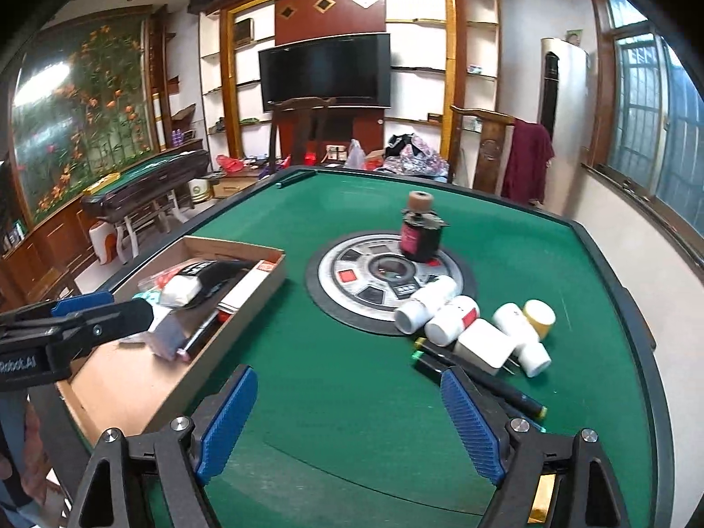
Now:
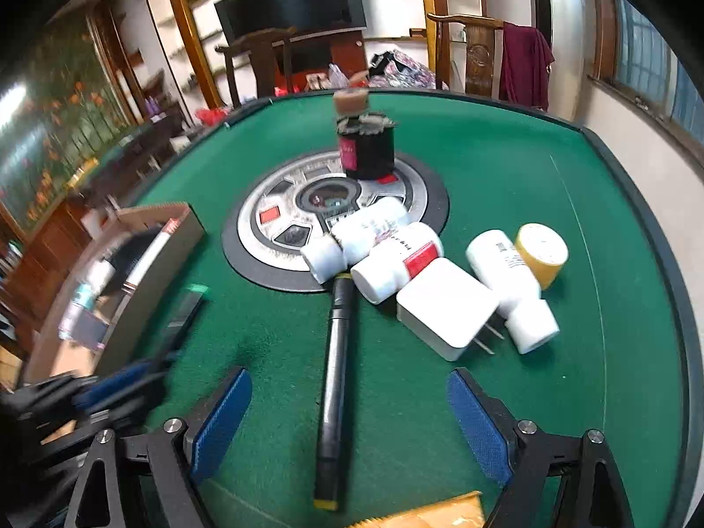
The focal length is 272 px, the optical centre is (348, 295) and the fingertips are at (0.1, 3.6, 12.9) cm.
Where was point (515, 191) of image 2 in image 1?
[520, 277]
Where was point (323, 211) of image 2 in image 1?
[390, 280]
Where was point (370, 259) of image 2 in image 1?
[439, 317]
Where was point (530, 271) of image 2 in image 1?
[533, 327]
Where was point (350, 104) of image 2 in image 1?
[421, 205]
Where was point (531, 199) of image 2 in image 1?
[531, 283]
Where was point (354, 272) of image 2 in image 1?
[430, 325]
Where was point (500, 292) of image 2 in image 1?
[516, 339]
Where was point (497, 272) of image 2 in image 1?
[514, 328]
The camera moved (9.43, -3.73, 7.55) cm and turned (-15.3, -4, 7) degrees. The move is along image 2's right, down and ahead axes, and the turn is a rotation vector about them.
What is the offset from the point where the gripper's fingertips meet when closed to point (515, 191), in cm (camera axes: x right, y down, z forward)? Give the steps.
Match in image 1: (520, 277)
Lens distortion: too large to triangulate
Depth by eye ≈ 23.7 cm
Right of the camera ≈ 18.1 cm
Down from the camera ≈ -11.2 cm
Offset = (right, down, depth) − fingertips = (18.1, -11.2, 23.7) − (0.1, 3.6, 12.9) = (18.0, -14.8, 10.8) cm
Would closing now pinch that exact spot? no
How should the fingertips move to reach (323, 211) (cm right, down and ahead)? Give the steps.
Match in image 1: (390, 280)
Lens distortion: small
Corrected for the turn = (390, 280) rotated by (15.3, 4, -7) degrees = (406, 197)
Disparity in x = 406 − 323 = 83 px
Pixels from centre = 406 − 348 = 58 px
Depth = (focal length × move right − pixels from centre × move ahead) ÷ disparity = (272 × 9.43 − 58 × 7.55) ÷ 83 = (2564.96 − 437.9) ÷ 83 = 2127.06 ÷ 83 = 25.6 cm
Right of the camera ≈ -2.4 cm
Down from the camera ≈ -8.2 cm
Offset = (right, down, depth) − fingertips = (-2.4, -8.2, 25.6) − (0.1, 3.6, 12.9) = (-2.5, -11.8, 12.7) cm
Would closing now pinch that exact spot? no
